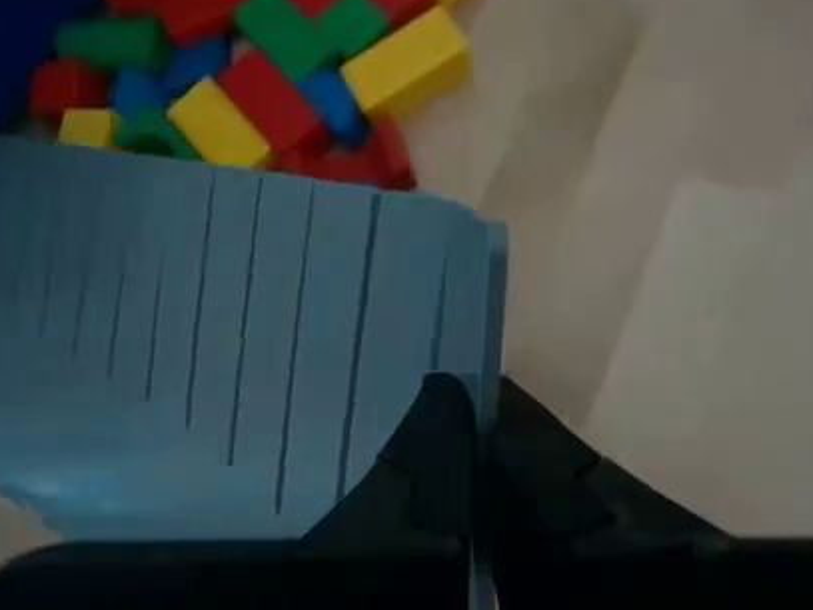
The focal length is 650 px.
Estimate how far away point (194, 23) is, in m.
0.356
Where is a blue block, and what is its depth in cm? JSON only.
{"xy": [326, 93], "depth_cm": 33.2}
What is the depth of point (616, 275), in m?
0.316
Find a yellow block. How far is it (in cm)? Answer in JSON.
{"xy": [416, 65], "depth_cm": 32.5}
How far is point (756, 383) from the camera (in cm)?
29.6
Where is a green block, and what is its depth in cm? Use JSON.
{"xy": [278, 29], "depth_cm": 34.3}
